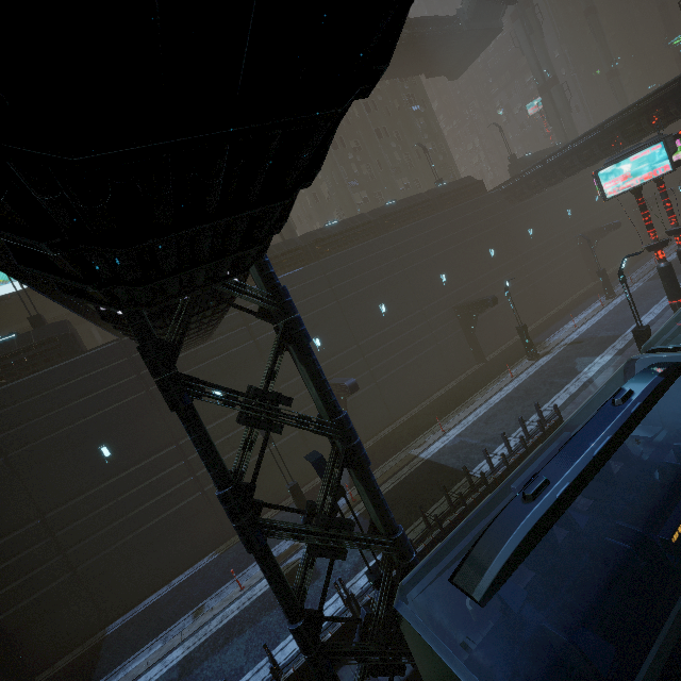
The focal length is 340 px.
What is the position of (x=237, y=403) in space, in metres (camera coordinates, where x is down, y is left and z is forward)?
(1.22, 1.98, 6.56)

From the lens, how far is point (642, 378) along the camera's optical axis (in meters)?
6.52

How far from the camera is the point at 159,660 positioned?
40.8ft

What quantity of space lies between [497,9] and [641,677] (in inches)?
1762

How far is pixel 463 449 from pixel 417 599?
9.39m

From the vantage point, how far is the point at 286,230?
24.5 meters

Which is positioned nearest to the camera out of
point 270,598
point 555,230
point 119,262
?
point 119,262

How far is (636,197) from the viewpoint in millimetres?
16109

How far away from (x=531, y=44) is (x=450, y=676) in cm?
5733

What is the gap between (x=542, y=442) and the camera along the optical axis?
13602mm

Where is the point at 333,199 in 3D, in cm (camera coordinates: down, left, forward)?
(-1493, 73, 3606)

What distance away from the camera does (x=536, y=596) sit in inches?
218

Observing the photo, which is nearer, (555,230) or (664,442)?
(664,442)

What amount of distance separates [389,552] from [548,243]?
109ft

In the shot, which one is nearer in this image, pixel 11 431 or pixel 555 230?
pixel 11 431

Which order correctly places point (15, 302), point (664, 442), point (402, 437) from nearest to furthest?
point (664, 442) → point (402, 437) → point (15, 302)

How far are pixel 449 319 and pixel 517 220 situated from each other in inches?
491

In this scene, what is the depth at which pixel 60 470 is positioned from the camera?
51.6ft

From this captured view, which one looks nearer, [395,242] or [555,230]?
[395,242]

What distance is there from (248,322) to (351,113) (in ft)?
98.7

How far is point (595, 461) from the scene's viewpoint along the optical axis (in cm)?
525

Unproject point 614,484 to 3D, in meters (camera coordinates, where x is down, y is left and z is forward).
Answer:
(2.73, -5.18, 6.44)

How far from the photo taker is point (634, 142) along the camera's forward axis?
73.3 ft
